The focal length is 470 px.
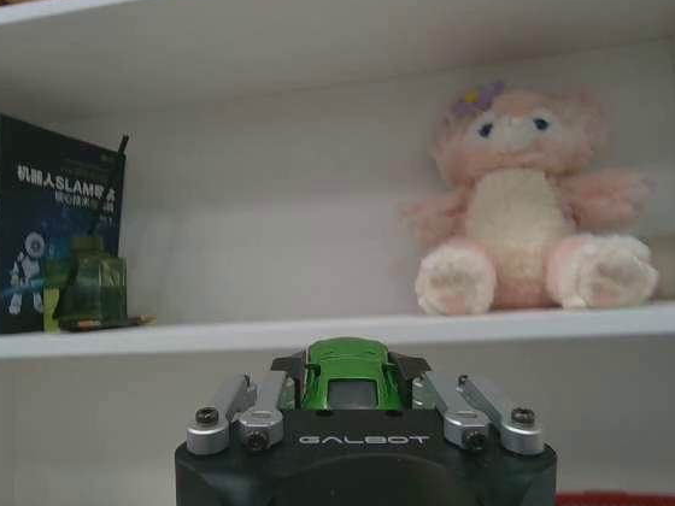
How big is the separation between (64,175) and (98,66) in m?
0.148

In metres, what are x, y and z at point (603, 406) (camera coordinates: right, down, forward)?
(0.326, 0.189, 0.580)

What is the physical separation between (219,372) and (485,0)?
0.565 m

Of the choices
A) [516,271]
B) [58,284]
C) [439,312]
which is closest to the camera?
[439,312]

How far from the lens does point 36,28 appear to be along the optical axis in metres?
0.493

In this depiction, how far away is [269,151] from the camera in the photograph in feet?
2.215

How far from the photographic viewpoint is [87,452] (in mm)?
684

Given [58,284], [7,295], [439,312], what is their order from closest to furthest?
[439,312], [7,295], [58,284]

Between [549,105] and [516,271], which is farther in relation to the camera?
[549,105]

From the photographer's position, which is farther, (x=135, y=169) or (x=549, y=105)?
(x=135, y=169)

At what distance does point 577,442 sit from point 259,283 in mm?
455

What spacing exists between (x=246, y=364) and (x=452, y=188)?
364 mm

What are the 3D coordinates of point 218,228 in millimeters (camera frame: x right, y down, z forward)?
(-172, -36, 679)

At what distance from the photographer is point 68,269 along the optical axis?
57.7cm

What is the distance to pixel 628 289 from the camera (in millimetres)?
385

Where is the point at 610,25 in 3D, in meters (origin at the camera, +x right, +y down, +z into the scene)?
(0.324, -0.270, 0.566)

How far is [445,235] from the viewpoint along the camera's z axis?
20.66 inches

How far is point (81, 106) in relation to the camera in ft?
2.245

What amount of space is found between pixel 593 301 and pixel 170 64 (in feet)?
1.771

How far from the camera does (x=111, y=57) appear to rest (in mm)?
558

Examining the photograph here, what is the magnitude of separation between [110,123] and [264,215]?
29.4 centimetres

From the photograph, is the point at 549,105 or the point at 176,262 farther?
the point at 176,262

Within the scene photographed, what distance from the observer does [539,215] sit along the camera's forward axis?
18.96 inches
